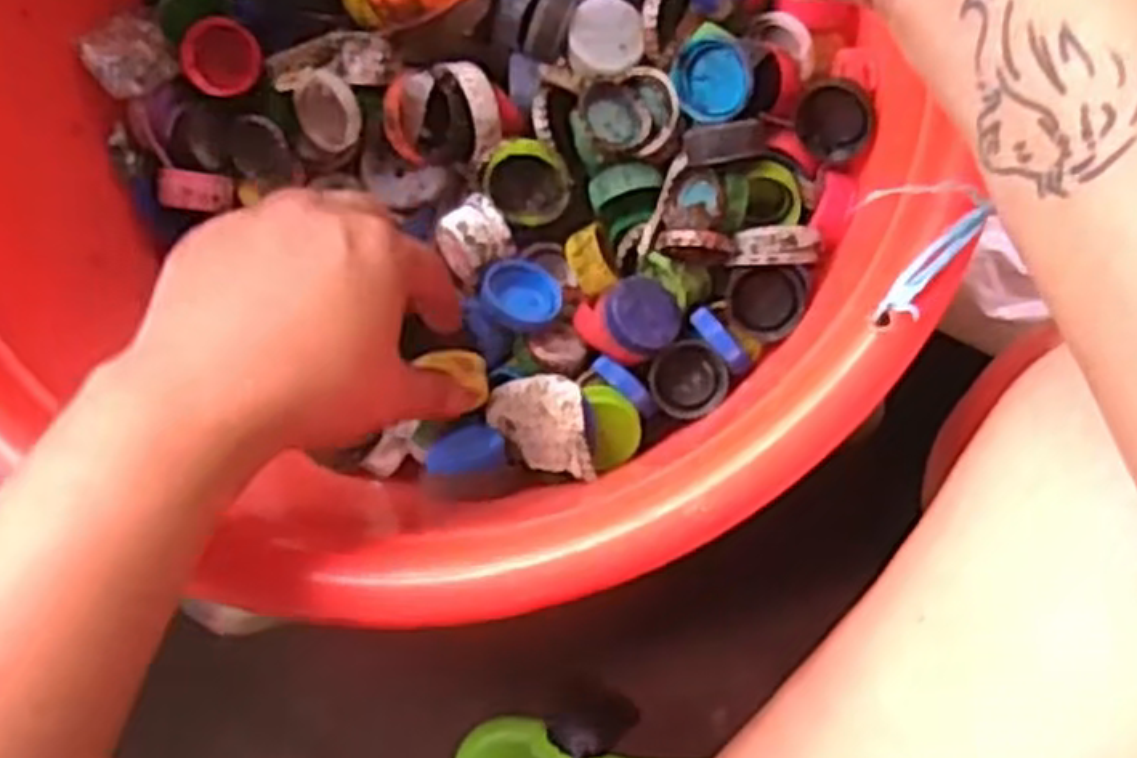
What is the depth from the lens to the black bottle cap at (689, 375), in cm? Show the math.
Edges: (656, 406), (718, 357)
Physical span across the line of sight ≈ 3.2 cm
Apparent span = sqrt((718 - 656)^2 + (406 - 357)^2) = 79 px
Focal length ≈ 1140 px
Depth = focal length * physical span / apparent span = 1140 * 3.2 / 79 = 46.2 cm
